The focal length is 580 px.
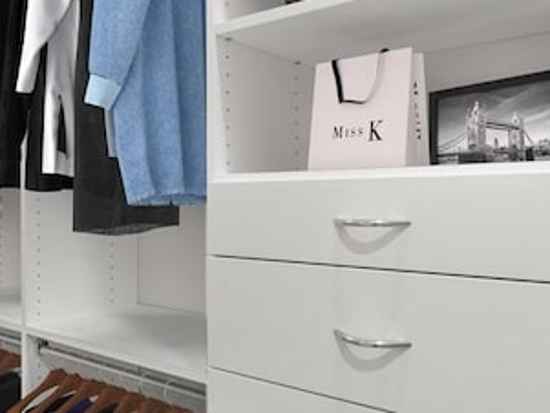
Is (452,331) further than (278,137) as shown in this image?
No

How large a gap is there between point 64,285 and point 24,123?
51 cm

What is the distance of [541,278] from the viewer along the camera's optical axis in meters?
0.79

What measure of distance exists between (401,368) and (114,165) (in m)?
0.76

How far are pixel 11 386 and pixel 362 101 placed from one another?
1366 mm

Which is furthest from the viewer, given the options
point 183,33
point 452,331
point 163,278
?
point 163,278

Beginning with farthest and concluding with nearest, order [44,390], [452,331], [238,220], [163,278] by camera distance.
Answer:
1. [163,278]
2. [44,390]
3. [238,220]
4. [452,331]

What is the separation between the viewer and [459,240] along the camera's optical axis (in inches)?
33.5

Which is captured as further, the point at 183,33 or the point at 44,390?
the point at 44,390

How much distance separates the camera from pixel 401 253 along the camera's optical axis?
0.90 meters

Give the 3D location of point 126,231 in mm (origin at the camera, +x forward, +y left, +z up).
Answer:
(1390, 361, -59)

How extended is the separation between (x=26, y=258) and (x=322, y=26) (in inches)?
41.5

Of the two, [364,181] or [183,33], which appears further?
[183,33]

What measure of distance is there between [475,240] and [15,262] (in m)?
2.04

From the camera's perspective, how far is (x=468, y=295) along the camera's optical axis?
84cm

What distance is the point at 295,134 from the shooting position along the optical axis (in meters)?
1.41

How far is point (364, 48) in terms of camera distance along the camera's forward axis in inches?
51.7

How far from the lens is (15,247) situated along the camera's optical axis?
236 cm

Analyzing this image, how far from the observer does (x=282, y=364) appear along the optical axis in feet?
3.39

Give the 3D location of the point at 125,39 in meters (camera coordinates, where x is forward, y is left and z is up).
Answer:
(1.17, 0.31, 0.34)

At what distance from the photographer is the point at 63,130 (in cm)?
137

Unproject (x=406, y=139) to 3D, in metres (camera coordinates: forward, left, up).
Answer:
(1.01, -0.22, 0.12)

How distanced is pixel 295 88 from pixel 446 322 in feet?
2.44
